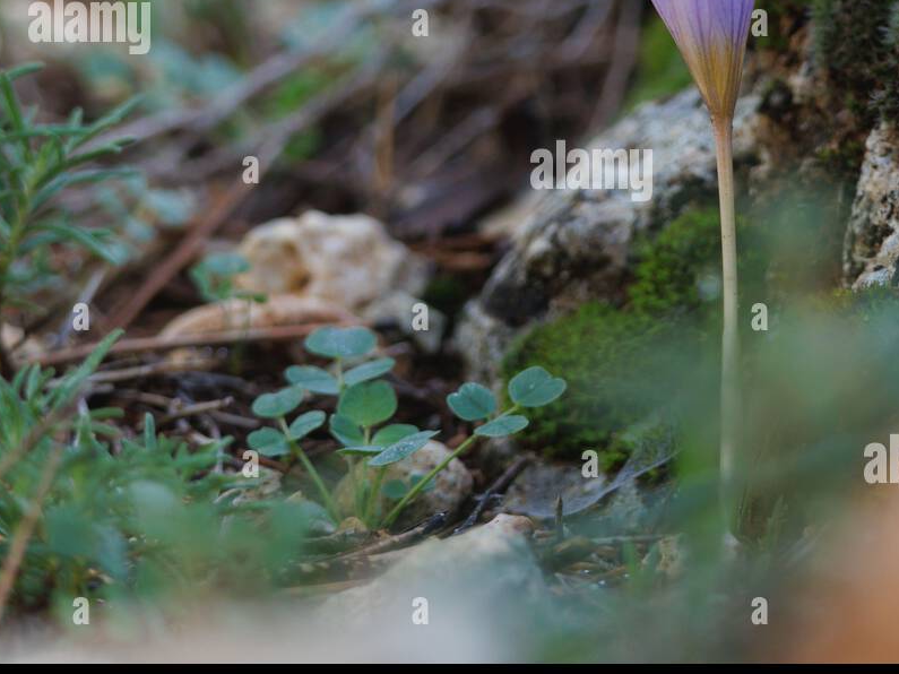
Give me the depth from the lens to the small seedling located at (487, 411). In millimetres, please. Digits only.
294

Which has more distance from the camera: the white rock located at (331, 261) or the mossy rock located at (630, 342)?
white rock

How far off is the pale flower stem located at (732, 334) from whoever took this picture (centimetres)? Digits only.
27.0

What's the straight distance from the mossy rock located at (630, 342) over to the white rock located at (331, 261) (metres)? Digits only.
0.095

